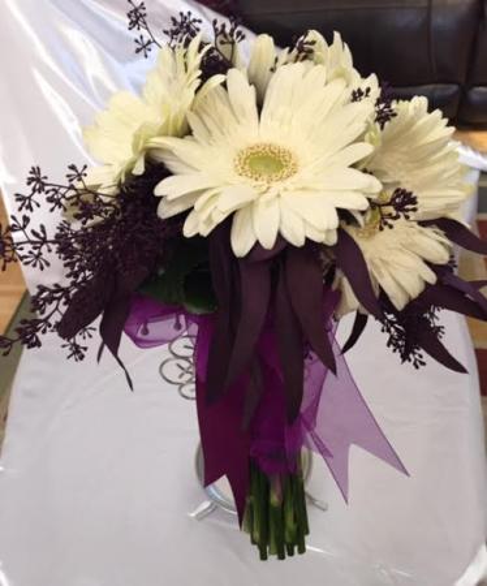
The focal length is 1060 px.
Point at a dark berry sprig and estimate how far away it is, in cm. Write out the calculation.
Position in the image: (410, 330)
Endpoints: (404, 362), (418, 298)
Size in pixels = sqrt((418 - 404)^2 + (362 - 298)^2) = 66 px
Real size ≈ 3.3 cm
Depth = focal length * real size / size in pixels = 1060 * 3.3 / 66 = 53.0 cm
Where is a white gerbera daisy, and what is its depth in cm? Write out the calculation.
Position in the image: (270, 160)
Endpoints: (158, 194), (363, 126)
Size in pixels = sqrt((363 - 158)^2 + (194 - 126)^2) = 216 px
Real size ≈ 10.3 cm
Depth = focal length * real size / size in pixels = 1060 * 10.3 / 216 = 50.5 cm
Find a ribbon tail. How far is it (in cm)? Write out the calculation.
Position in the image: (222, 427)
Endpoints: (201, 320), (240, 521)
Size in pixels = sqrt((240 - 201)^2 + (521 - 320)^2) = 205 px
Real size ≈ 11.3 cm
Depth = focal length * real size / size in pixels = 1060 * 11.3 / 205 = 58.4 cm
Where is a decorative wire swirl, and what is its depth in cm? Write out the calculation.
Position in the image: (181, 367)
Endpoints: (179, 337), (182, 397)
Size in pixels = sqrt((182 - 179)^2 + (397 - 337)^2) = 60 px
Real size ≈ 4.2 cm
Depth = focal length * real size / size in pixels = 1060 * 4.2 / 60 = 74.2 cm
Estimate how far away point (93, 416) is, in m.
0.72
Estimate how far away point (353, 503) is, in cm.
65.6
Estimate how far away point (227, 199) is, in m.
0.48
